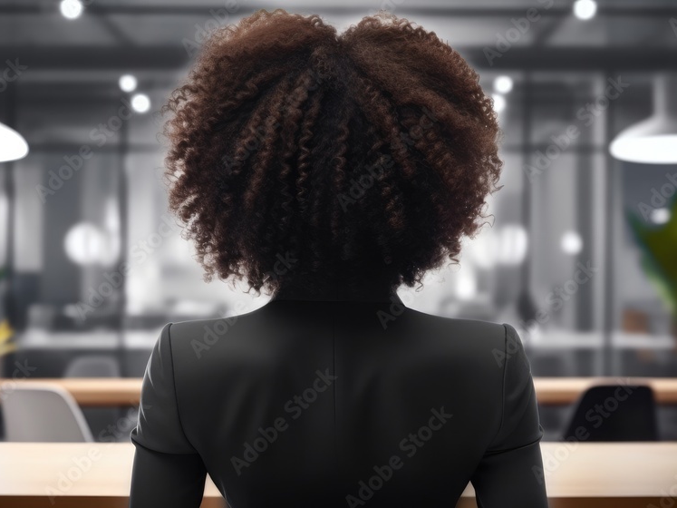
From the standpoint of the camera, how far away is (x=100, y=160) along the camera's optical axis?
5755 mm

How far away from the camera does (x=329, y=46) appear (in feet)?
2.58

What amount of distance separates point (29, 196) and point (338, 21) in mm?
3195

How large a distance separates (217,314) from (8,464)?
4.34m

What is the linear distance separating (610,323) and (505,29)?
286 cm

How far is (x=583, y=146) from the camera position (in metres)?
5.89

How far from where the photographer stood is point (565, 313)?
18.9ft

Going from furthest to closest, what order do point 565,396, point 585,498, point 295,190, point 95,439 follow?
1. point 95,439
2. point 565,396
3. point 585,498
4. point 295,190

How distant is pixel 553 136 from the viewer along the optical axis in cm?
589

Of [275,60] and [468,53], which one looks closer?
[275,60]

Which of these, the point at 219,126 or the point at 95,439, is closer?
the point at 219,126

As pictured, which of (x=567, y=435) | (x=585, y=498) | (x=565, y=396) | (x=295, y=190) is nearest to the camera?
(x=295, y=190)

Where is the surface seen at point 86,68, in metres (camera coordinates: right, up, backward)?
(-2.36, 1.74, -5.68)

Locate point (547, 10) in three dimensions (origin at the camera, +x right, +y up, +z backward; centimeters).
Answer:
(187, 217, -549)

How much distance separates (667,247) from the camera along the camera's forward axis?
4.78 m

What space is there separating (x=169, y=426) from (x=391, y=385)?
28cm

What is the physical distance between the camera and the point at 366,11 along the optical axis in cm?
515

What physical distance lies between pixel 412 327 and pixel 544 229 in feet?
17.4

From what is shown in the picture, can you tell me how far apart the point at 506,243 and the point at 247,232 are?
5230 mm

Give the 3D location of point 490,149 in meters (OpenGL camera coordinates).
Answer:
(0.21, 0.14, -0.84)

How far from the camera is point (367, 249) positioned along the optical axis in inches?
30.2

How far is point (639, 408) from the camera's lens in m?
2.80
